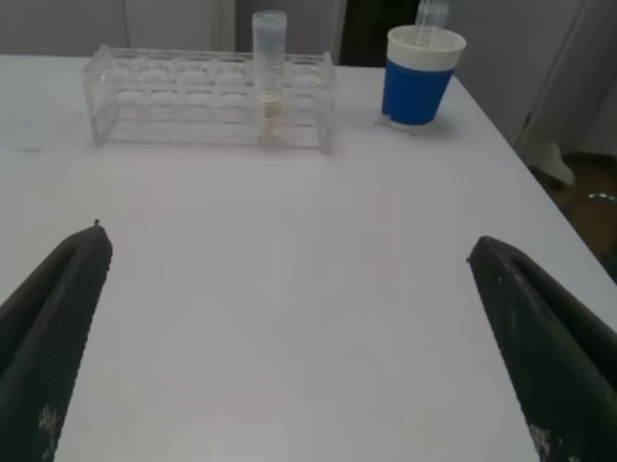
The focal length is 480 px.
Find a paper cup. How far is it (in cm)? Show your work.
Location: (421, 66)
Endpoints: (386, 75), (447, 81)
Size in pixels = √((447 - 386)² + (81 - 75)²) = 61 px
True size ≈ 6.2 cm
Distance from the camera = focal length · true size / size in pixels = 480 · 6.2 / 61 = 48.8 cm
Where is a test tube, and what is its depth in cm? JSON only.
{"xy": [272, 78], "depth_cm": 44.9}
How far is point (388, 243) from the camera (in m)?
0.375
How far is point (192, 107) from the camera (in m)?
0.461
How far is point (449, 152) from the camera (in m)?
0.483
